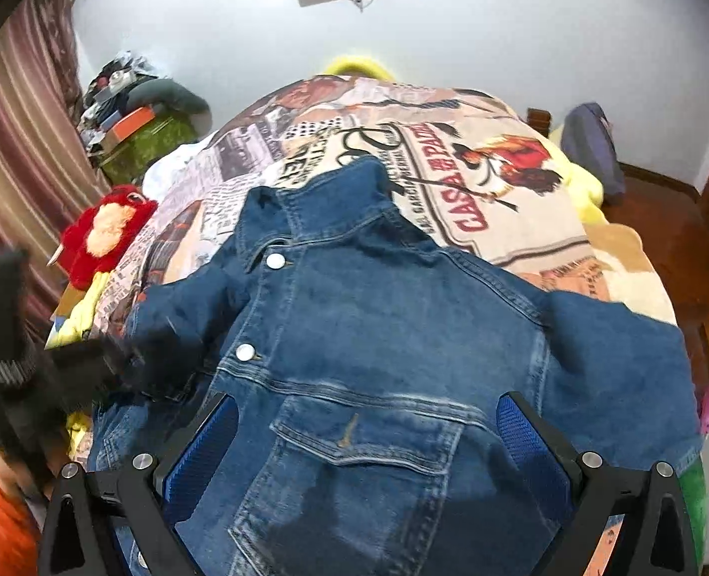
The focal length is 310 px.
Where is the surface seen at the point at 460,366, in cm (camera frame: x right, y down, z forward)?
(7.9, 5.9, 21.5)

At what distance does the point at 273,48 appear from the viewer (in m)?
1.126

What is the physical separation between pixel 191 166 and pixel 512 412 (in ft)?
2.488

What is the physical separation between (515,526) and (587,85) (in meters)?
1.670

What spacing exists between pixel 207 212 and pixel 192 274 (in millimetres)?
118

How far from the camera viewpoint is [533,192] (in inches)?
13.14

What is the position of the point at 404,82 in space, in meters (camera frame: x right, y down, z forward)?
(0.223, -0.974, 1.198)

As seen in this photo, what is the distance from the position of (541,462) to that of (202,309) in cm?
33.8

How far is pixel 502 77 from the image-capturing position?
40.84 inches

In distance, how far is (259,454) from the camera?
0.633ft

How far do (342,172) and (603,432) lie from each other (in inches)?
13.08

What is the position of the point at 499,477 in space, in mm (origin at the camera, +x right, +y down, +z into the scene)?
(91, 119, 151)

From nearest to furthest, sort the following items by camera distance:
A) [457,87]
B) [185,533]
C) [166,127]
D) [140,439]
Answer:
[185,533] → [140,439] → [457,87] → [166,127]

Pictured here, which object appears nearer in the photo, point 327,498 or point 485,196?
point 327,498

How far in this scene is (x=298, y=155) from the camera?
0.455 meters

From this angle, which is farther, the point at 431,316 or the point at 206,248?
the point at 206,248

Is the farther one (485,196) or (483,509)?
(485,196)

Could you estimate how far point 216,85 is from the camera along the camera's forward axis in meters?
1.303

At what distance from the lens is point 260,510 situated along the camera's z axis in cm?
14.8

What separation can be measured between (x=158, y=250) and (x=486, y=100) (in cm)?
74.6

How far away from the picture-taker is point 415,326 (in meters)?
0.248

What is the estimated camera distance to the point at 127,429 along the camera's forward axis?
24.6cm

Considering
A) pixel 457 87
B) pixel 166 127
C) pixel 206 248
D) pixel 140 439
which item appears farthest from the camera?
pixel 166 127
